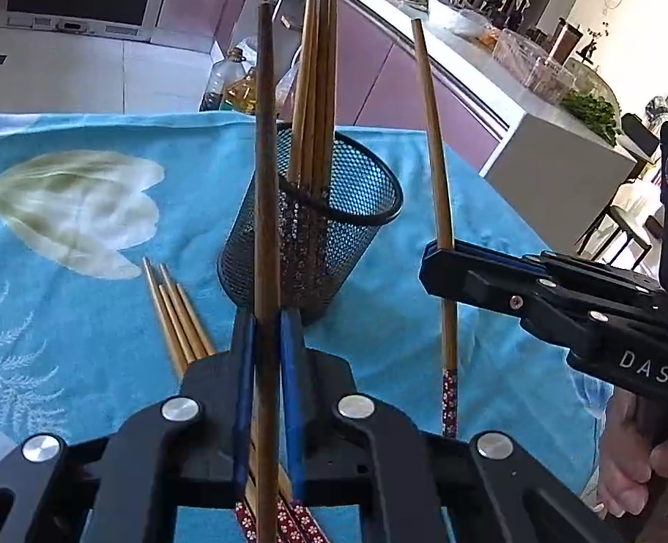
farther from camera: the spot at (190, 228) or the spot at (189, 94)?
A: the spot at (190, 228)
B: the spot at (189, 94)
B: the spot at (189, 94)
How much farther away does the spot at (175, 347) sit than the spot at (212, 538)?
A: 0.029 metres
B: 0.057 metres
B: 0.057 metres
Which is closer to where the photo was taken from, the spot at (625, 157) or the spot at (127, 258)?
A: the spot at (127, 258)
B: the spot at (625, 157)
A: the spot at (127, 258)
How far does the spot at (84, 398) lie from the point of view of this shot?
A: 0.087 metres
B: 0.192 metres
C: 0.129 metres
B: 0.192 metres
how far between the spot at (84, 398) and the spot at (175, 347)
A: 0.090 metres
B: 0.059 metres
B: 0.059 metres
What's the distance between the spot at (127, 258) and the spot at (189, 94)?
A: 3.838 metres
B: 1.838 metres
B: 1.838 metres
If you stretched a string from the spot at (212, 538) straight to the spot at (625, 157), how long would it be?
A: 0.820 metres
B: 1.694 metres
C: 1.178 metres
C: 1.178 metres
